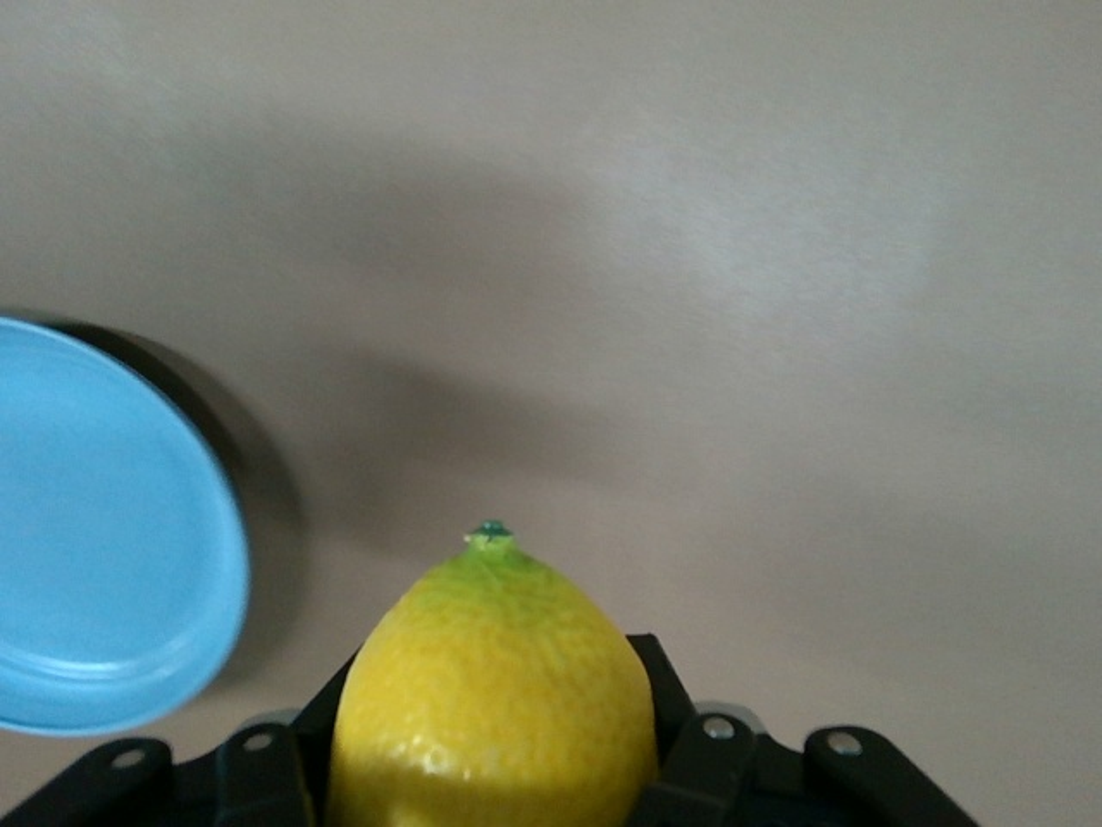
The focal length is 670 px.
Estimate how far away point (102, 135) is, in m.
0.260
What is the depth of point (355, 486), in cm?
29.7
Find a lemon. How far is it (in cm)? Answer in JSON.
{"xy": [495, 707], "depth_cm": 9.6}
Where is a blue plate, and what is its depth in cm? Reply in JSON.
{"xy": [124, 552], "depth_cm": 30.1}
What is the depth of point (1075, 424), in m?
0.277
